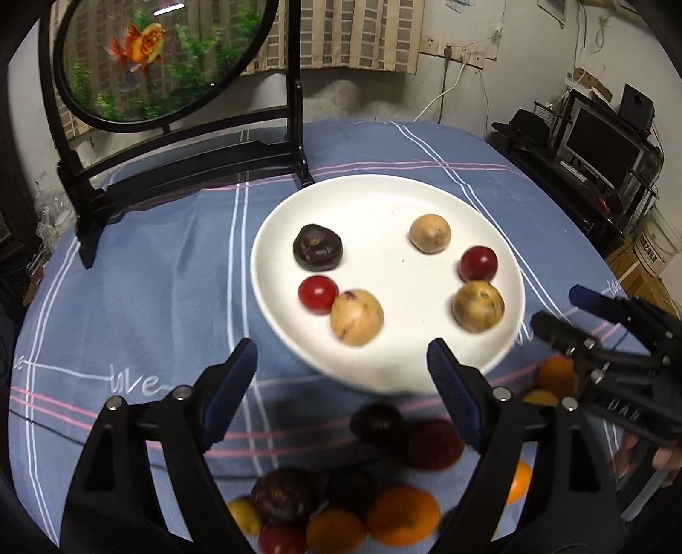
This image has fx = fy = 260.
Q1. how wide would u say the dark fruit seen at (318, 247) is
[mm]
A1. around 45 millimetres

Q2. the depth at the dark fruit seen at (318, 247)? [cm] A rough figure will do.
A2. around 23 centimetres

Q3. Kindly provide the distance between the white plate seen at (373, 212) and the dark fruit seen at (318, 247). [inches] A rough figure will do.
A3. around 4 inches

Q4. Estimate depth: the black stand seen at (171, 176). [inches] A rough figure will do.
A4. around 11 inches

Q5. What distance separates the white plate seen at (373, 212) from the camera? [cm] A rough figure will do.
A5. around 29 centimetres

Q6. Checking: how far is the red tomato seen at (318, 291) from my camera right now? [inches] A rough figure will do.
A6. around 8 inches

